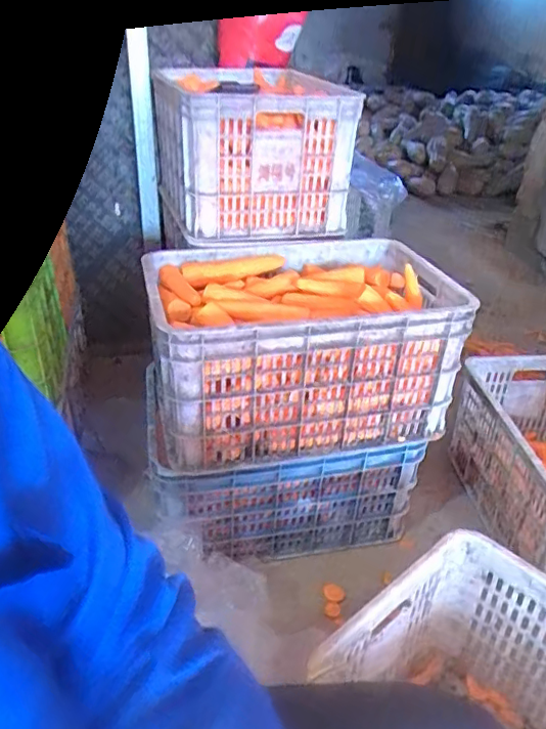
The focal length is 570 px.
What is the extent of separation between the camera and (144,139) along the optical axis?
158.7 cm

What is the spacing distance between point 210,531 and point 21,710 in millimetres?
860

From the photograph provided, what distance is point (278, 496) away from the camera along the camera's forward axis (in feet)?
3.534

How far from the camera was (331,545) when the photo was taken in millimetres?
1184

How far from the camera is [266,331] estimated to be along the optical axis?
86.7 centimetres

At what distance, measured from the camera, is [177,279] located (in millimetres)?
1071

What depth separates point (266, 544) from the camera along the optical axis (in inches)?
44.66

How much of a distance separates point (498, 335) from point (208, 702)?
2212 millimetres

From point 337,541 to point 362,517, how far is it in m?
0.074

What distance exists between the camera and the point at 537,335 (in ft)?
6.700

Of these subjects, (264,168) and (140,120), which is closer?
(264,168)

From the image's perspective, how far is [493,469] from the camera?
1.246 meters

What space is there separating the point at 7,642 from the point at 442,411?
0.915 metres

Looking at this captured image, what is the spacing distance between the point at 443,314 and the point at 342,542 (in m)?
0.526

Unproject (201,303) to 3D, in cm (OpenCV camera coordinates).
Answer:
(-12.2, -10.5, 98.6)

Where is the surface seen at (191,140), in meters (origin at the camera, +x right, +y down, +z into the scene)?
(-0.161, -0.441, 1.130)

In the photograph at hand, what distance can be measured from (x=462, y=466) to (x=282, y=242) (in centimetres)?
68.6

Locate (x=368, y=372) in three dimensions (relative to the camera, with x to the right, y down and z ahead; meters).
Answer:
(0.163, 0.013, 0.974)

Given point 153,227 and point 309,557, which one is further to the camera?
point 153,227

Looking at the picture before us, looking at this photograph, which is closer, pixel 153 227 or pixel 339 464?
pixel 339 464

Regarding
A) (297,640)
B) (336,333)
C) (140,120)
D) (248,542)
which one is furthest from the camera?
(140,120)

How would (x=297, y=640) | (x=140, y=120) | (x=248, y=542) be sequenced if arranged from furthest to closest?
1. (x=140, y=120)
2. (x=248, y=542)
3. (x=297, y=640)

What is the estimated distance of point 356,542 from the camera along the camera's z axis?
1.191 meters
